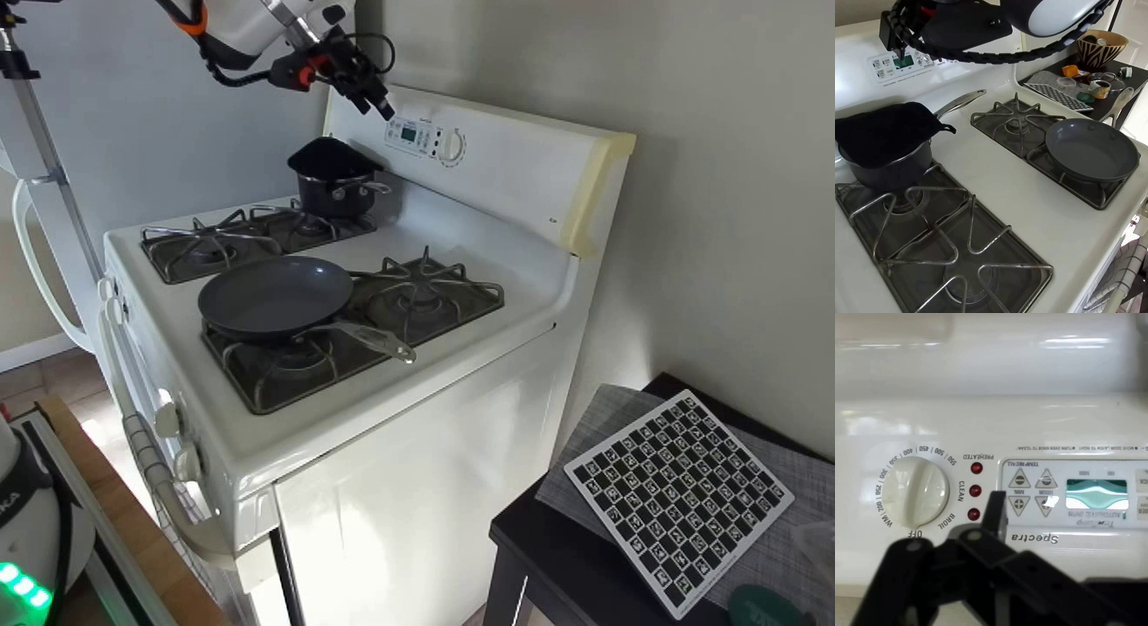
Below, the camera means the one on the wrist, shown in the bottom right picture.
What's the as-the-crow-flies distance from the white backguard located at (1030, 425) to the stove button display located at (1102, 494)? About 76mm
Distance of the stove button display located at (1102, 494) from the lens? About 237mm
If I'm looking through this camera, how far away is the white backguard located at (1030, 425)? About 259mm
